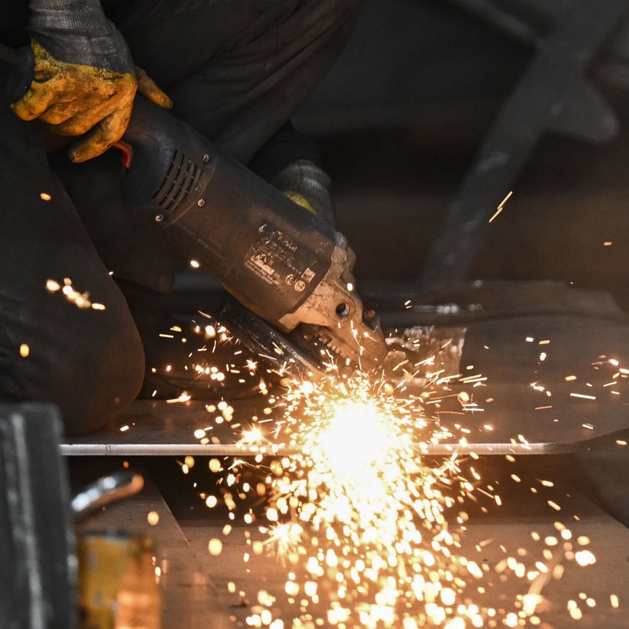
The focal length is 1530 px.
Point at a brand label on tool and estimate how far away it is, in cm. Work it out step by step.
Position in the image: (278, 260)
Edges: (257, 238), (306, 288)
Apparent span = sqrt((306 - 257)^2 + (288 - 238)^2) = 70 px
True span ≈ 7.0 cm
Distance = focal length * true span / apparent span = 1530 * 7.0 / 70 = 153.0 cm
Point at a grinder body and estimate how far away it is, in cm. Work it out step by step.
Position in the image: (247, 236)
Edges: (127, 128), (382, 357)
Apparent span = sqrt((382 - 127)^2 + (357 - 128)^2) = 343 px
True span ≈ 34.9 cm
Distance = focal length * true span / apparent span = 1530 * 34.9 / 343 = 155.7 cm
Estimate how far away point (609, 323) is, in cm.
192.8
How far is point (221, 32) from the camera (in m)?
1.695
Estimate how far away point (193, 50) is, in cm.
169.1
